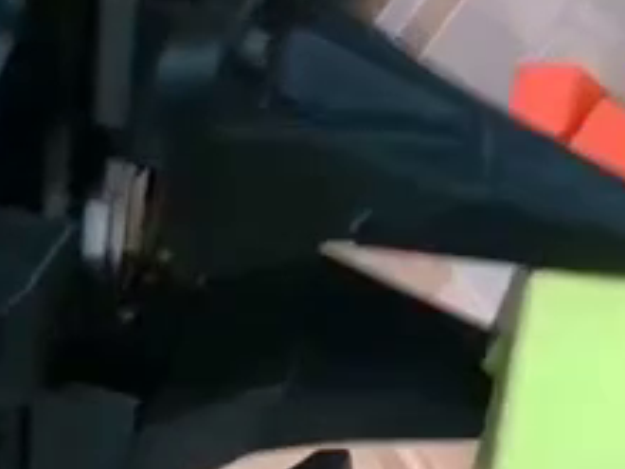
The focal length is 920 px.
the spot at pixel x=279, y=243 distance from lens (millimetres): 130
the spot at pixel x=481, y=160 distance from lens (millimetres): 127
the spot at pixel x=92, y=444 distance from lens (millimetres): 150
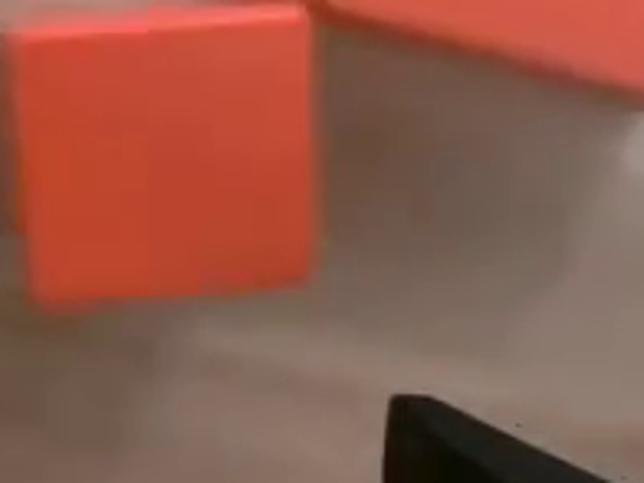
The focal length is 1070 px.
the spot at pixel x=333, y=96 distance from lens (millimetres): 146
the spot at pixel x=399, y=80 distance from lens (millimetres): 148
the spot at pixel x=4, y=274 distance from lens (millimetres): 135
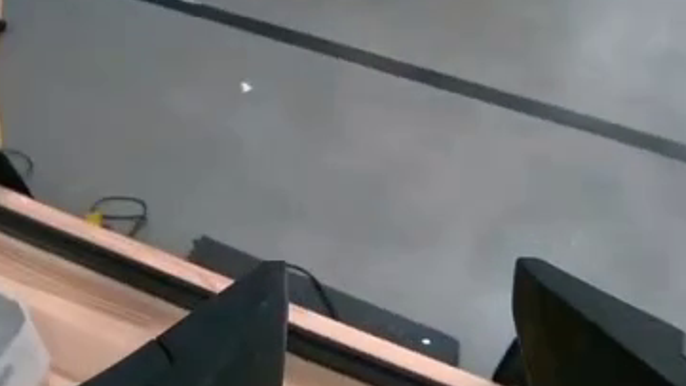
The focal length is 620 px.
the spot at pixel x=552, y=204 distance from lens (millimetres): 1728
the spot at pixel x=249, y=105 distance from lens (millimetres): 1948
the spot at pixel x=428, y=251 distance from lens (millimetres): 1626
